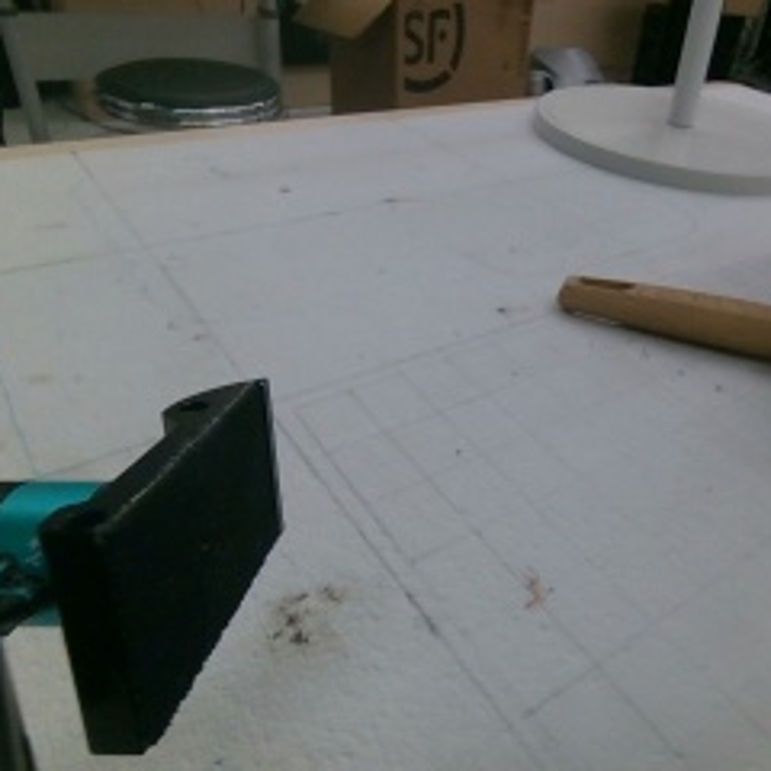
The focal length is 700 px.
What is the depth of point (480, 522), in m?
0.192
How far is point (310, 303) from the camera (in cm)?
28.4
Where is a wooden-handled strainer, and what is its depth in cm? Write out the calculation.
Pixel: (689, 316)
Edge pixels: (681, 342), (693, 289)
Size in the image = sqrt((693 - 681)**2 + (342 - 289)**2) = 54 px
Real size ~ 2.2 cm
Depth = focal length * real size / size in the image = 700 * 2.2 / 54 = 28.5 cm
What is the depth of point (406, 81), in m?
1.564
